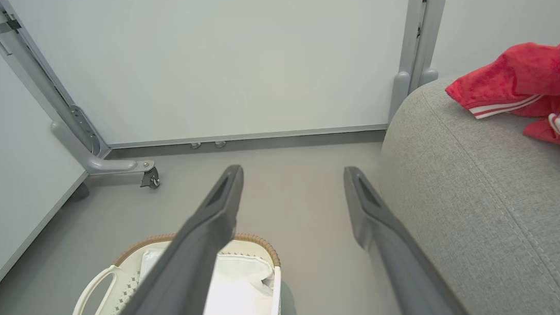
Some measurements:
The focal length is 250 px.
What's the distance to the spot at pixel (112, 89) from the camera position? 72.5 cm.
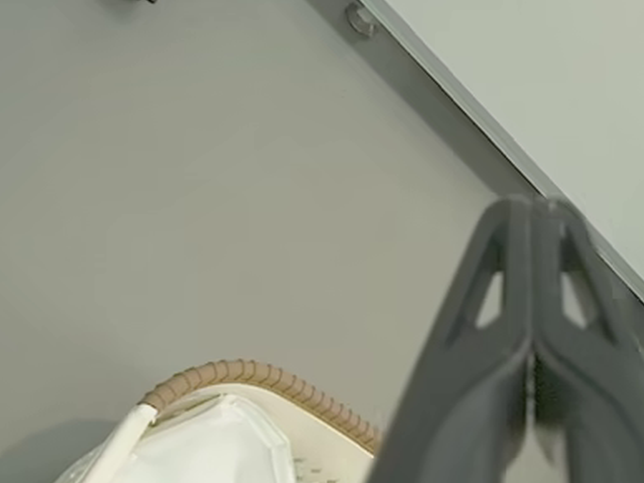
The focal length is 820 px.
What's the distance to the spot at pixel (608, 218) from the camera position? 80.7 cm.
